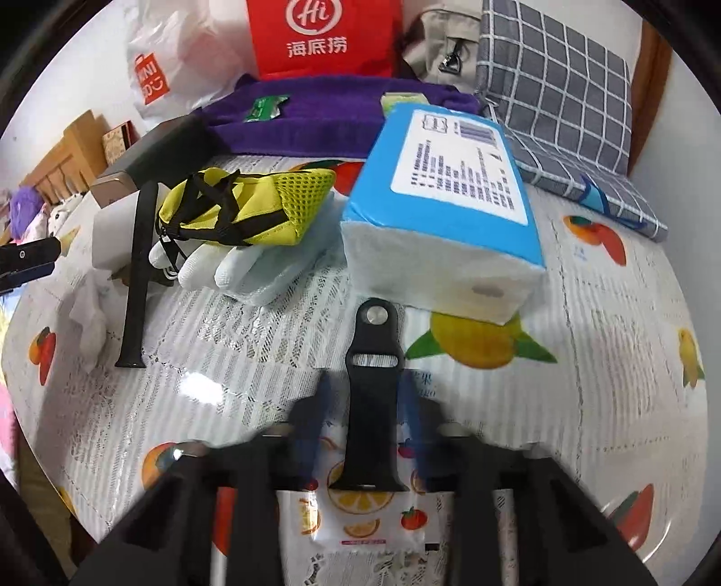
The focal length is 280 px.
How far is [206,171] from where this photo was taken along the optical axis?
0.147m

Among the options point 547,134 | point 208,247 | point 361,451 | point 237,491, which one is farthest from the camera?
point 547,134

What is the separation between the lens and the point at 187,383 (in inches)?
4.83

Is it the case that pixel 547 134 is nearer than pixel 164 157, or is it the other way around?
pixel 164 157

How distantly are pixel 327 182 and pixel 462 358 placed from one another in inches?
4.71

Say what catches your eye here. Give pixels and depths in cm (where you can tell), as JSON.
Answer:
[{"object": "blue tissue pack", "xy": [442, 217], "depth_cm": 10.3}, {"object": "yellow mesh pouch", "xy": [253, 208]}, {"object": "purple towel", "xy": [338, 117]}, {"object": "checked cushion", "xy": [563, 90]}, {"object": "fruit-printed snack packet", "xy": [361, 514], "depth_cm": 8.7}, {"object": "short strap", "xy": [372, 406], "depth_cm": 11.4}]

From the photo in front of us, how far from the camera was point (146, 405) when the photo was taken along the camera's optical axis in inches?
4.49

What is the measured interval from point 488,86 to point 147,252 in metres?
0.388

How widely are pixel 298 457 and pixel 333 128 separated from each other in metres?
0.244

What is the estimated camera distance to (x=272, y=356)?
0.433ft

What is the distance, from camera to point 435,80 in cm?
29.4

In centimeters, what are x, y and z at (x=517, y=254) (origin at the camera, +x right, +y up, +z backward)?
(6.0, 2.1, -9.7)

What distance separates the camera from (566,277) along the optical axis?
0.525 feet

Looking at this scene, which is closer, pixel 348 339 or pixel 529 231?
pixel 529 231

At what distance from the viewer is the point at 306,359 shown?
13.1cm

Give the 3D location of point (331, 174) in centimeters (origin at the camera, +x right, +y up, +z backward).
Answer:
(-2.0, 7.7, -14.8)

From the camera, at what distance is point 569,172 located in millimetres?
197

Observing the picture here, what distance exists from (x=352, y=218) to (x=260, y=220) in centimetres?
4.9
